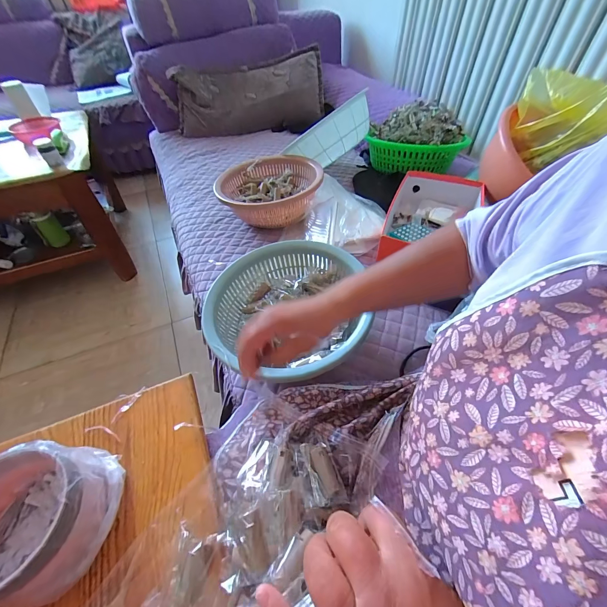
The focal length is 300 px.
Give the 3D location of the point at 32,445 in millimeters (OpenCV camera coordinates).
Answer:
(-280, 147, 306)

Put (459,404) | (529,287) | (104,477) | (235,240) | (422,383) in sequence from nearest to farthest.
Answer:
(529,287) < (459,404) < (422,383) < (104,477) < (235,240)

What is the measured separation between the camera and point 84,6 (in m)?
1.809

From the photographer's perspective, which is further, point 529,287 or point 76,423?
point 76,423

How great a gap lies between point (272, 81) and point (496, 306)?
1.467 meters

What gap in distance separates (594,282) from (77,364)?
1348 mm

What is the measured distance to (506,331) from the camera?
181 mm

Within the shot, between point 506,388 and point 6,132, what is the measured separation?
1.740 m

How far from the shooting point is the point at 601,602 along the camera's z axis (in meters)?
0.120

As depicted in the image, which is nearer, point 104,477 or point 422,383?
point 422,383

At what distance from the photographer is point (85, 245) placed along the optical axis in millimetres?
1216

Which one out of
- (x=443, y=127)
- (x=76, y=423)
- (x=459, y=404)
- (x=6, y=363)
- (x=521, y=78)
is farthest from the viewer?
(x=6, y=363)

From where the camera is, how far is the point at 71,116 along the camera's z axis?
1292mm

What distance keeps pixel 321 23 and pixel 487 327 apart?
2211mm

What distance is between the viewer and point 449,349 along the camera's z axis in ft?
0.696

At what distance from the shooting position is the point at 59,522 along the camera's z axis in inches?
10.48

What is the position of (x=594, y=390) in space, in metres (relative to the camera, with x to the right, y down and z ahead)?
(0.145, 0.043, 0.148)

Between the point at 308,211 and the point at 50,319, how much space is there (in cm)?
112.6

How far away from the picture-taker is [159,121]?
1312 millimetres

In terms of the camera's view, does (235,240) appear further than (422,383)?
Yes

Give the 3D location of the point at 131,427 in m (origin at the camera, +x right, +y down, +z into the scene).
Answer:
(-0.229, 0.165, 0.394)

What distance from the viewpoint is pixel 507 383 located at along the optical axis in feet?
0.586

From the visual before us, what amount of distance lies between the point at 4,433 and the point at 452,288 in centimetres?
132.9
